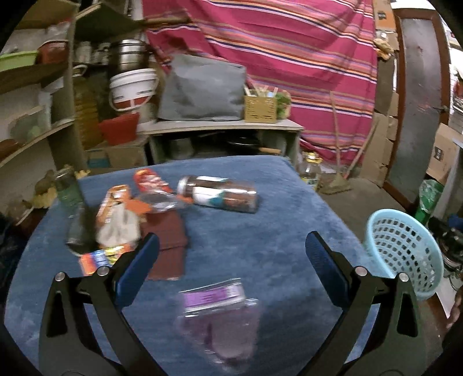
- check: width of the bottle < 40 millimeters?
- no
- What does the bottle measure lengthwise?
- 160 millimeters
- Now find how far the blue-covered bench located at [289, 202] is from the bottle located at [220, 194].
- 143 millimeters
